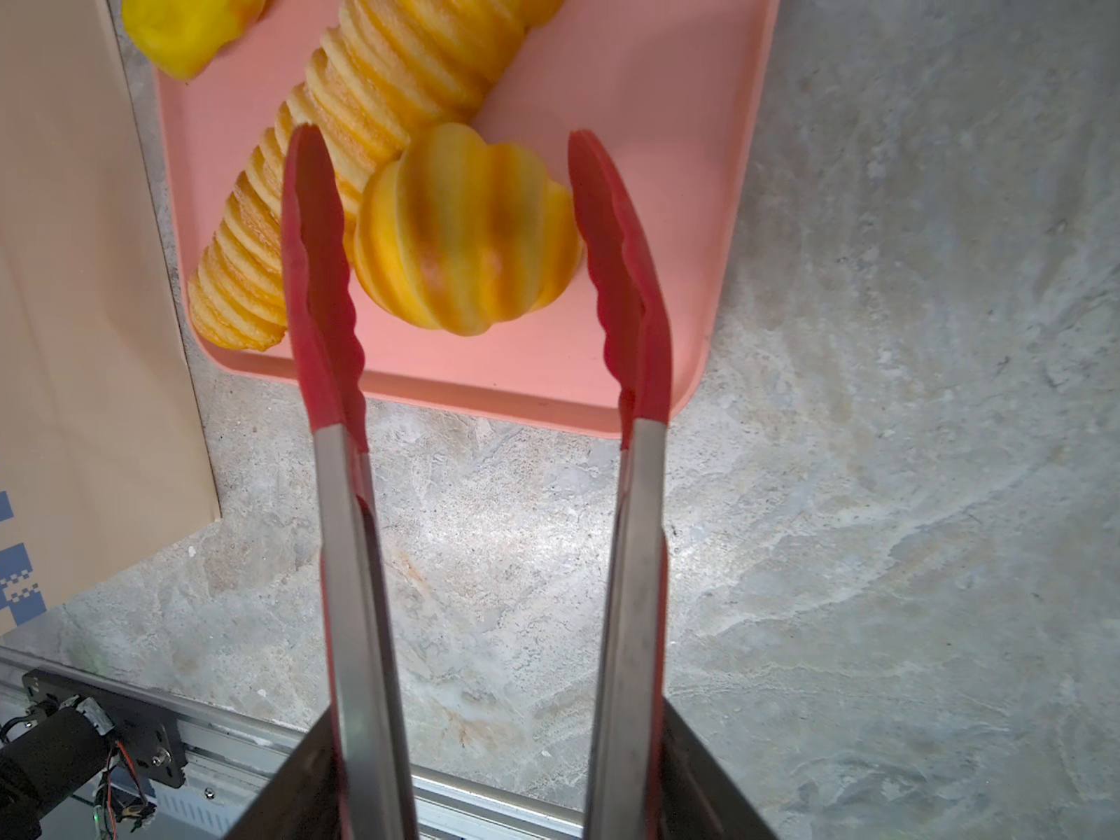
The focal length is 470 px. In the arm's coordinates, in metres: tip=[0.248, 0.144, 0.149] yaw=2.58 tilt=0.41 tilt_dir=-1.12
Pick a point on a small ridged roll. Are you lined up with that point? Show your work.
Small ridged roll: pixel (466, 239)
Going straight down, the gripper lands at: (607, 489)
Offset right in the image ≈ -0.045 m
Offset up in the image ≈ 0.097 m
Image right, in the arm's axes = (cos(yaw), sin(yaw)) = (cos(2.58), sin(2.58)) = (-0.846, 0.533)
Image up, in the arm's axes = (-sin(yaw), cos(yaw)) = (-0.533, -0.846)
Move = offset right × image right + offset up × image up = -0.045 × (-0.846, 0.533) + 0.097 × (-0.533, -0.846) = (-0.014, -0.106) m
New position = tip + move = (0.248, 0.144) + (-0.014, -0.106) = (0.234, 0.038) m
Length of the move = √((-0.014)² + (-0.106)²) = 0.107 m
Lined up (within 0.02 m)? 0.107 ≥ 0.02, so no
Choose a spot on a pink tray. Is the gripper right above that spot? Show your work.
Pink tray: pixel (634, 89)
Going straight down, the gripper lands at: (607, 489)
Offset right in the image ≈ 0.003 m
Offset up in the image ≈ 0.149 m
Image right, in the arm's axes = (cos(yaw), sin(yaw)) = (cos(2.58), sin(2.58)) = (-0.846, 0.533)
Image up, in the arm's axes = (-sin(yaw), cos(yaw)) = (-0.533, -0.846)
Move = offset right × image right + offset up × image up = 0.003 × (-0.846, 0.533) + 0.149 × (-0.533, -0.846) = (-0.082, -0.124) m
New position = tip + move = (0.248, 0.144) + (-0.082, -0.124) = (0.166, 0.020) m
Length of the move = √((-0.082)² + (-0.124)²) = 0.149 m
Lined up (within 0.02 m)? 0.149 ≥ 0.02, so no
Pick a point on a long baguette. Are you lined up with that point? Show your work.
Long baguette: pixel (372, 124)
Going straight down, the gripper lands at: (607, 489)
Offset right in the image ≈ -0.091 m
Offset up in the image ≈ 0.140 m
Image right, in the arm's axes = (cos(yaw), sin(yaw)) = (cos(2.58), sin(2.58)) = (-0.846, 0.533)
Image up, in the arm's axes = (-sin(yaw), cos(yaw)) = (-0.533, -0.846)
Move = offset right × image right + offset up × image up = -0.091 × (-0.846, 0.533) + 0.140 × (-0.533, -0.846) = (0.002, -0.167) m
New position = tip + move = (0.248, 0.144) + (0.002, -0.167) = (0.250, -0.023) m
Length of the move = √(0.002² + (-0.167)²) = 0.167 m
Lined up (within 0.02 m)? 0.167 ≥ 0.02, so no
